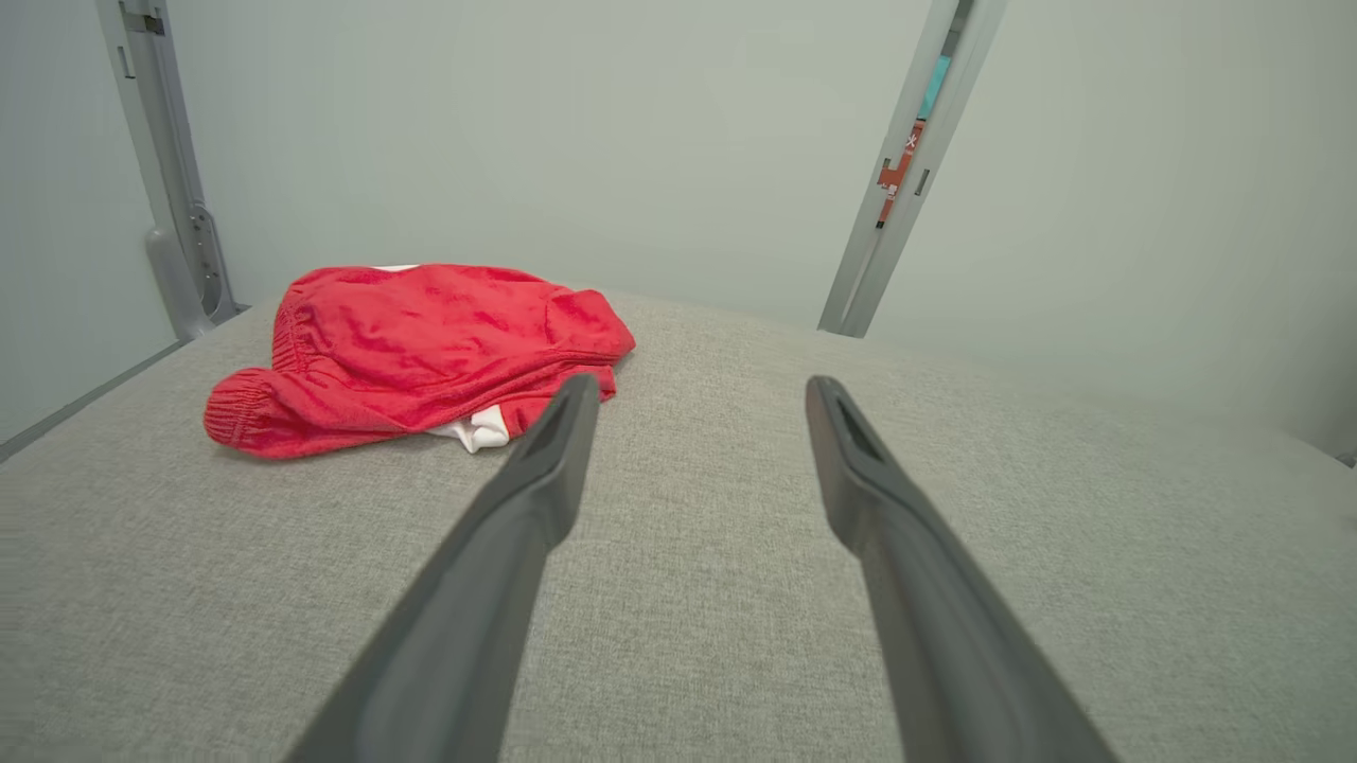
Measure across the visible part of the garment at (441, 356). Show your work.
True size ≈ 20.8 cm
Edges: (273, 365), (633, 346)
Size in the image = √((633 - 273)² + (365 - 346)²) = 361 px
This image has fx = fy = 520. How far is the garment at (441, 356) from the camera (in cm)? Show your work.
Distance = focal length × true size / size in the image = 520 × 20.8 / 361 = 30.0 cm
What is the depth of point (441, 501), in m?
0.237
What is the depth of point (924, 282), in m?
0.770
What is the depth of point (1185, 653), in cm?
23.7
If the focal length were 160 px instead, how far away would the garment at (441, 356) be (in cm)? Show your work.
Distance = focal length × true size / size in the image = 160 × 20.8 / 361 = 9.2 cm
